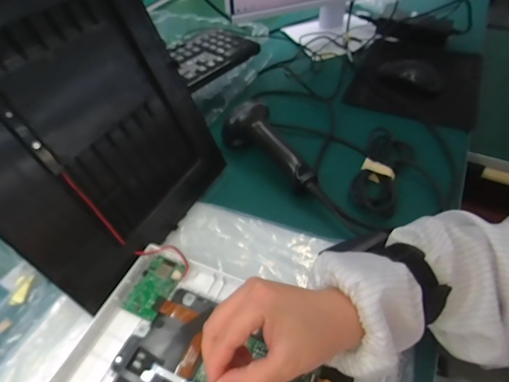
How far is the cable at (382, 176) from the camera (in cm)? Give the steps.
Opposite edges: (388, 130), (358, 207)
Physical size: about 11.1 cm
Size in pixels = sqrt((388 - 358)^2 + (207 - 130)^2) = 83 px
Focal length: about 330 px
Distance = focal length * physical size / size in pixels = 330 * 11.1 / 83 = 44.1 cm
